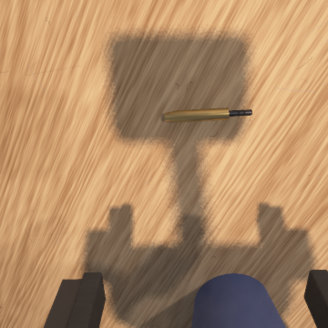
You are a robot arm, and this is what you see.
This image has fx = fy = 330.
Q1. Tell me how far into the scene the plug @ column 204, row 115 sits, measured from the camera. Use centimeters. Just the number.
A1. 19

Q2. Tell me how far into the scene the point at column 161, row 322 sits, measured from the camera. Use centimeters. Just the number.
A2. 27

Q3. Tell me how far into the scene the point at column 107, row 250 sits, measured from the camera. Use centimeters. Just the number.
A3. 24

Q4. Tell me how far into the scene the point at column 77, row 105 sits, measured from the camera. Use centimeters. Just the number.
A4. 20

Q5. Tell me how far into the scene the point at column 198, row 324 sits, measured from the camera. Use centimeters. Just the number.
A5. 22

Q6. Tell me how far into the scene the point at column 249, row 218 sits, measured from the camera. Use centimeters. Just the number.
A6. 23

